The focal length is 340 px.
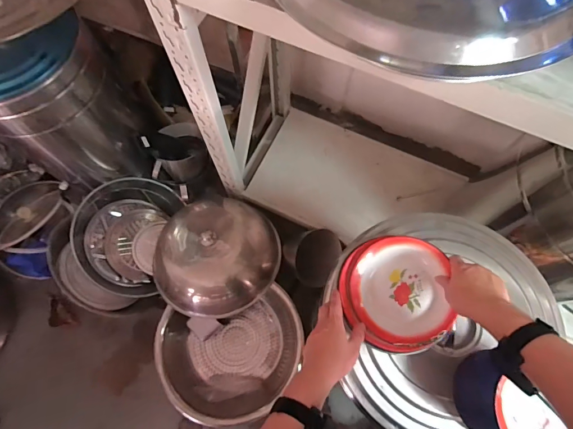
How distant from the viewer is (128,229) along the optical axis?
149.7 centimetres

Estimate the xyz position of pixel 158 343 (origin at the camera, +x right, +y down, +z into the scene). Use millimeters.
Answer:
(-487, 489, 1305)

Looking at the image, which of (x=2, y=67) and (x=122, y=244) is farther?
(x=122, y=244)

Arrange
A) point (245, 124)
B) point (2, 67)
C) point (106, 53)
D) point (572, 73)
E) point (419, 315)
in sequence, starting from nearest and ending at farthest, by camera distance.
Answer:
point (572, 73)
point (419, 315)
point (2, 67)
point (245, 124)
point (106, 53)

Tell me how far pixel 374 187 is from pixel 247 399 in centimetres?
103.6

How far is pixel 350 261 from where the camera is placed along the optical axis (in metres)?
0.691

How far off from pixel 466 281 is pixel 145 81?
1.532 m

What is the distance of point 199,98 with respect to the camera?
92.0cm

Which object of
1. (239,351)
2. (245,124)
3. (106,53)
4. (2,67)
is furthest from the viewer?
(106,53)

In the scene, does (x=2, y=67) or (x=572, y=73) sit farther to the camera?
(x=2, y=67)

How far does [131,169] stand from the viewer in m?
1.518

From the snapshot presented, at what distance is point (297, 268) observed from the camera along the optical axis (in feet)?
4.390

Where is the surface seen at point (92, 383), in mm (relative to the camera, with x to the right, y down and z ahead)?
(-801, 699, 1421)

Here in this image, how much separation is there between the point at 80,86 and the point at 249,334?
1.116 m

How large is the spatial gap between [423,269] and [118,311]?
4.291 ft

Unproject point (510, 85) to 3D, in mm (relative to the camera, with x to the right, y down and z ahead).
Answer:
(319, -183, 490)

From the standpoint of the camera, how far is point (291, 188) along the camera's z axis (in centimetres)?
157.5

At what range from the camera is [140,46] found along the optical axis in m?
1.474

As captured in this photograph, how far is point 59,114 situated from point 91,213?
0.453 m

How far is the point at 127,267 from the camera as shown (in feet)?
4.758

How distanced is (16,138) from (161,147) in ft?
1.827

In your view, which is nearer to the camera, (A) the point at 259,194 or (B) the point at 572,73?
(B) the point at 572,73

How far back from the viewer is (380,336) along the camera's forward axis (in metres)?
0.621
